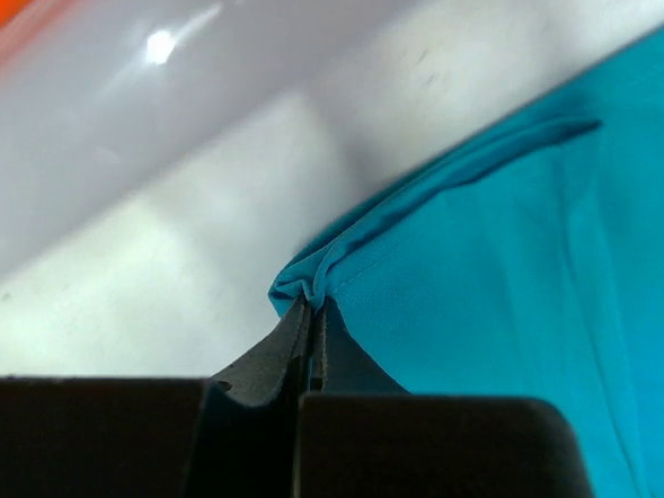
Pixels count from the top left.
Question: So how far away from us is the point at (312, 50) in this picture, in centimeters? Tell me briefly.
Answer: Seen from the camera, the point at (312, 50) lies at a depth of 13.2cm.

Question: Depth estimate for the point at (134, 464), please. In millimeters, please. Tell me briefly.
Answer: Looking through the camera, the point at (134, 464) is about 30mm away.

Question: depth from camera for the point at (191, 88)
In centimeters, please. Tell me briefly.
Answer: The point at (191, 88) appears at a camera distance of 13.7cm.

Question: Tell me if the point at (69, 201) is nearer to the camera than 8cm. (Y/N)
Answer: N

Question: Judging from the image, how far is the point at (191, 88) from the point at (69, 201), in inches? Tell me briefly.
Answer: Straight-line distance, the point at (191, 88) to the point at (69, 201): 2.5in.

